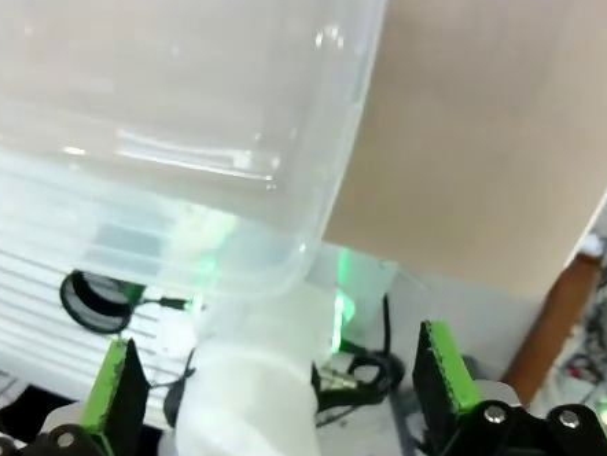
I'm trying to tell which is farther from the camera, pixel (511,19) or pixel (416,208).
Pixel (416,208)
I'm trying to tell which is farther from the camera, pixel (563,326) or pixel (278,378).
Pixel (563,326)
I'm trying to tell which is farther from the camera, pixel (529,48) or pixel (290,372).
Pixel (290,372)
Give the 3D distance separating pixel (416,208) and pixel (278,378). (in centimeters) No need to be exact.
Roughly 17 cm
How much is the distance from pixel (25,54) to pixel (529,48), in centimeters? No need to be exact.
Roughly 35 cm
